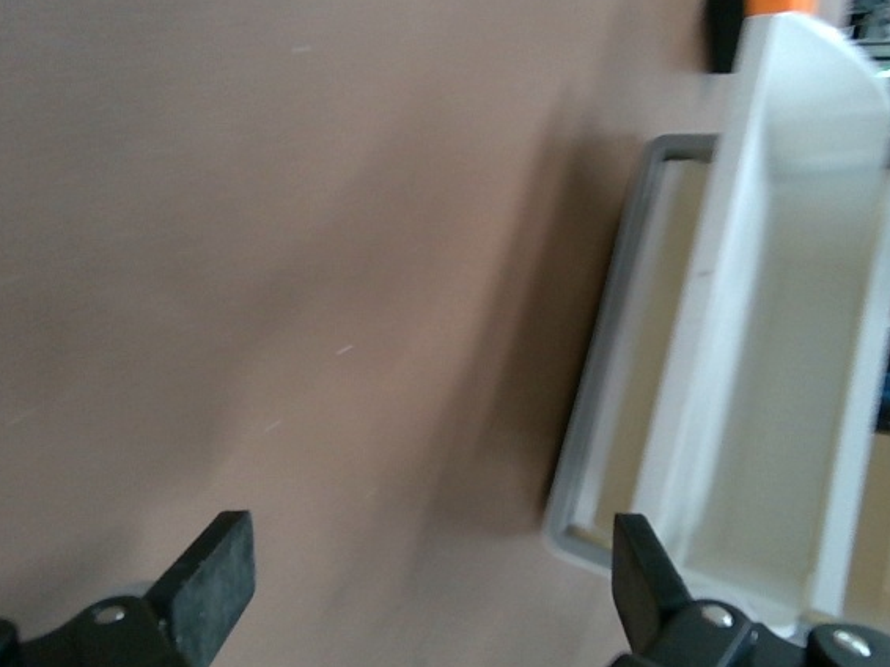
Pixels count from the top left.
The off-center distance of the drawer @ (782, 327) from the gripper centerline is 20 cm to the right.
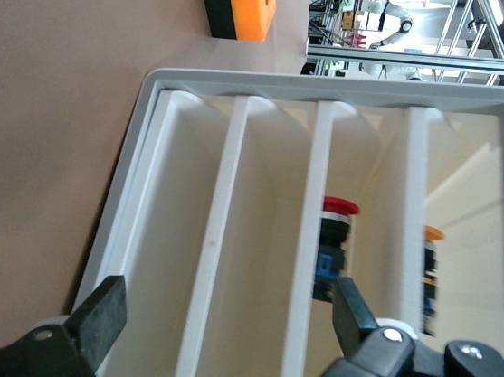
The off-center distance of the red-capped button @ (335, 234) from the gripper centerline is 7 cm to the right.
